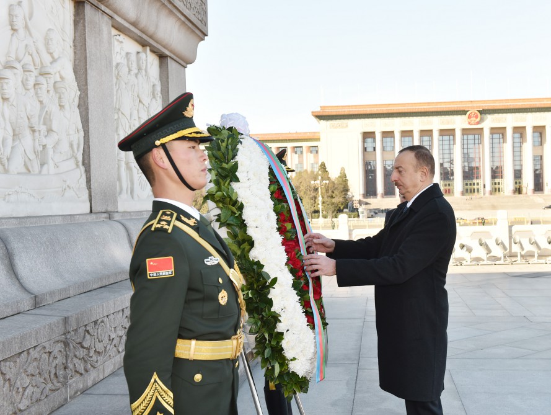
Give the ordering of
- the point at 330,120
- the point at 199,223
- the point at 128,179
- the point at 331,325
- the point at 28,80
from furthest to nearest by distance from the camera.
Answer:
the point at 330,120
the point at 331,325
the point at 128,179
the point at 28,80
the point at 199,223

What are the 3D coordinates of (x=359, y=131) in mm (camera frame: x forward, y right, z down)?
(67500, 10930, -9885)

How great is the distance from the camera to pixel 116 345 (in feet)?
12.2

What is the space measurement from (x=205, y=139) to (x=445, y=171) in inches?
2898

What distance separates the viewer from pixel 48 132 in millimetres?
4266

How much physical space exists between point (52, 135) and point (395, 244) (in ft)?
9.59

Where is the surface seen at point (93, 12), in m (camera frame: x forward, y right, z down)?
(4.77, -1.67, -1.79)

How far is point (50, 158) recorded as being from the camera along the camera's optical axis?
4.25 meters

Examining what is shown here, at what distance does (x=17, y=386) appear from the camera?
264 centimetres

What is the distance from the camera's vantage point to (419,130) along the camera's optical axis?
68562 mm

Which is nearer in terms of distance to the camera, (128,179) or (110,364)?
(110,364)

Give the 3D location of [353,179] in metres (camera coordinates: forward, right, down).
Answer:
(69.00, 10.35, -3.70)

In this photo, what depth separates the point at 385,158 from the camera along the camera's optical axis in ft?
233

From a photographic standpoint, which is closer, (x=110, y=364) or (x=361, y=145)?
(x=110, y=364)

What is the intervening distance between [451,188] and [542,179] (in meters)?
13.3

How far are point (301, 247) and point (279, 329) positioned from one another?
1.48 ft

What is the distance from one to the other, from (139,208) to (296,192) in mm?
3187

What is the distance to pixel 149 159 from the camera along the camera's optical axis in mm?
1909

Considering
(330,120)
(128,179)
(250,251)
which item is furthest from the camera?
(330,120)

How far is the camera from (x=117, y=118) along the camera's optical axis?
5359 mm

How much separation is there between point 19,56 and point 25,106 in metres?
0.37

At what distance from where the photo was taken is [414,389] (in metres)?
2.80
